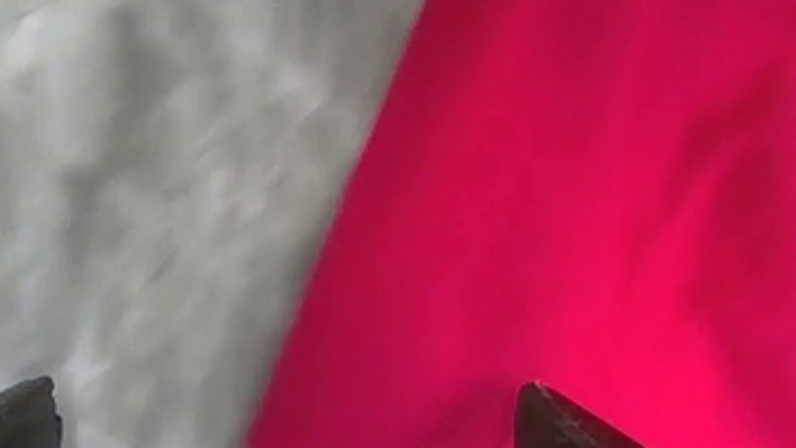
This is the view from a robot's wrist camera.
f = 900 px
(1) Estimate how much forward motion is left before the fingertips draw even with the cloth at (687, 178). Answer in cm. A rough figure will do. Reply in plain English.
Solution: Looking down the gripper's axis, the fingertips are behind the cloth by 4 cm.
(2) How much left-right adjustment before the fingers are lined up with the cloth? Answer in cm. A rough figure will do. Reply in plain English.
Solution: I need to move sideways to line up with the cloth, and the move is 7 cm right.
